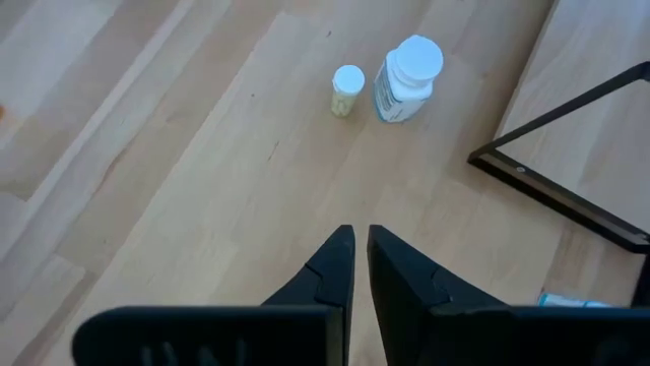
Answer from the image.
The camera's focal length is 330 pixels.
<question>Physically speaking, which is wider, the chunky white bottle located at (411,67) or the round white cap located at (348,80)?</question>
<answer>the chunky white bottle</answer>
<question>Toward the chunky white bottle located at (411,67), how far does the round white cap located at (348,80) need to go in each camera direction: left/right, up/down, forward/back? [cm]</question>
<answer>right 5.0 centimeters, up 0.6 centimeters and back 1.5 centimeters</answer>
